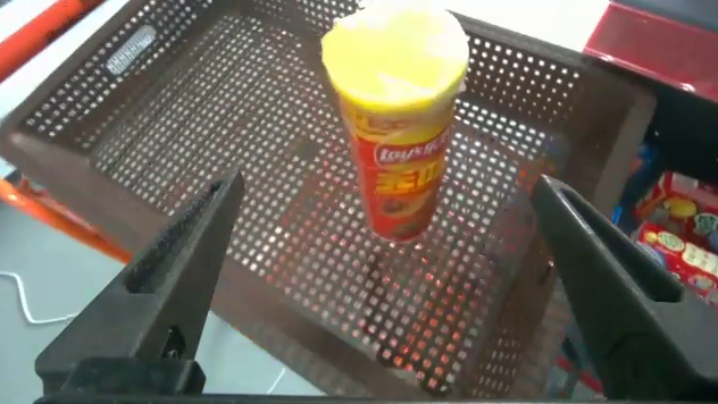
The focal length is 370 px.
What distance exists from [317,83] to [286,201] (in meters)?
0.152

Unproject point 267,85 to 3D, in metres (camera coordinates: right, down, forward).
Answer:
(-0.110, -0.139, 0.447)

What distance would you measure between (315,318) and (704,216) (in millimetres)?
590

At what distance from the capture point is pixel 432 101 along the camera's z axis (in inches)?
6.65

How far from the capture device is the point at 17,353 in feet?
3.791

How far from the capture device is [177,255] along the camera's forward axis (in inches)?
3.51

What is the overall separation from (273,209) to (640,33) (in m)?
0.349

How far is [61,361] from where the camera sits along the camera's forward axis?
6.3cm

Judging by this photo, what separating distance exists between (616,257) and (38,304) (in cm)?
159.4

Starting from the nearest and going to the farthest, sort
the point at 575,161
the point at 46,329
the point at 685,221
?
the point at 575,161
the point at 685,221
the point at 46,329

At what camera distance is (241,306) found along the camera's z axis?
28.6 cm

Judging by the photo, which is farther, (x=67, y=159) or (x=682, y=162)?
(x=682, y=162)

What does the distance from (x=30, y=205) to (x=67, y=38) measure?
7.59 inches

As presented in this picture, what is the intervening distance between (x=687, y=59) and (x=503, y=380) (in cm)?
27.4

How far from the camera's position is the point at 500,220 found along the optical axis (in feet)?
1.166

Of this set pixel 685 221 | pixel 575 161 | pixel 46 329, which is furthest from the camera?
pixel 46 329

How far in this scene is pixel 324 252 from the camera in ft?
1.185

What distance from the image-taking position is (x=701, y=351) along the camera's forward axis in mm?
66

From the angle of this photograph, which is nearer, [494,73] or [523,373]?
[523,373]

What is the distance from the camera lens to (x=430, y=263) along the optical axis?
0.345m

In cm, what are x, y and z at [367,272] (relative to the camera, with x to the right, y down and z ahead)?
(0.8, 6.7, 34.9)

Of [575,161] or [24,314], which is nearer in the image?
[575,161]

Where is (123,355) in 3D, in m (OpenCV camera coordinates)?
(-0.041, 0.027, 0.064)
